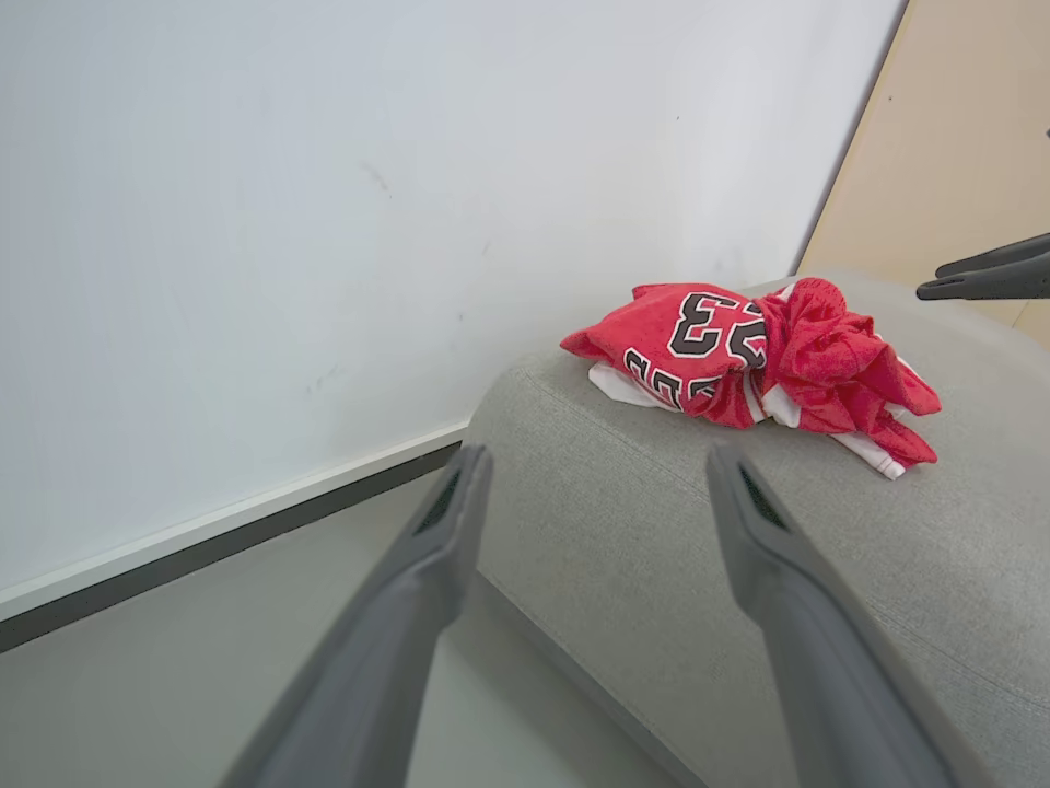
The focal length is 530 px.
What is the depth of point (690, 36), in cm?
78.5
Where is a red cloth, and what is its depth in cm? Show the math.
Pixel: (710, 346)
Edges: (608, 315), (929, 387)
Size in pixels = √((929 - 608)² + (387 - 315)²) = 329 px
Actual size ≈ 25.9 cm
Distance = focal length · actual size / size in pixels = 530 · 25.9 / 329 = 41.7 cm
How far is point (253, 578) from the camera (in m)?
0.605
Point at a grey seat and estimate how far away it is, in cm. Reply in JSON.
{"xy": [958, 543], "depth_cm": 37.9}
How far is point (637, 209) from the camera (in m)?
0.901
